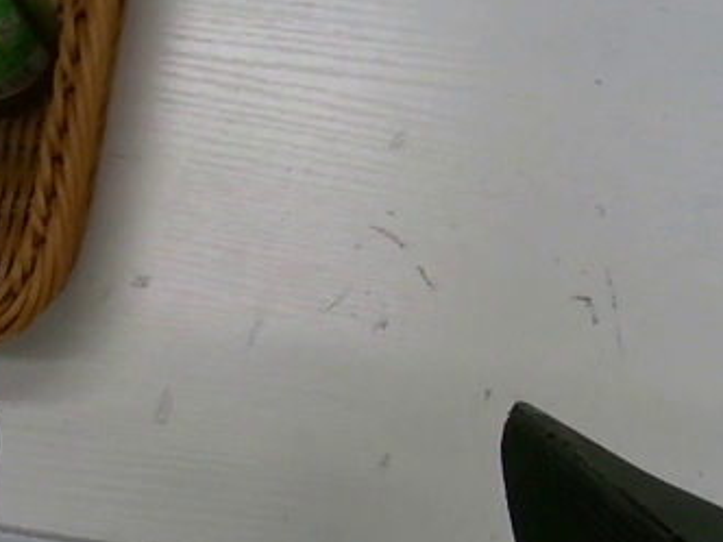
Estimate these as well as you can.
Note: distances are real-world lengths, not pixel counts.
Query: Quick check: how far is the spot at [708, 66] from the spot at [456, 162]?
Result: 11.4 centimetres
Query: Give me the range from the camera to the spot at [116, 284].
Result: 33.9 centimetres
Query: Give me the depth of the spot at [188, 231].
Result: 34.4 centimetres
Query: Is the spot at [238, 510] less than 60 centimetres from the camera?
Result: yes
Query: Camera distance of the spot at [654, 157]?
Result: 36.8 centimetres
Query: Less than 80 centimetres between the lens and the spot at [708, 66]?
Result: yes
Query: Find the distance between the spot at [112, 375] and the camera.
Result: 33.7 centimetres
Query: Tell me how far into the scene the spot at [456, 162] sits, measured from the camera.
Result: 35.9 centimetres
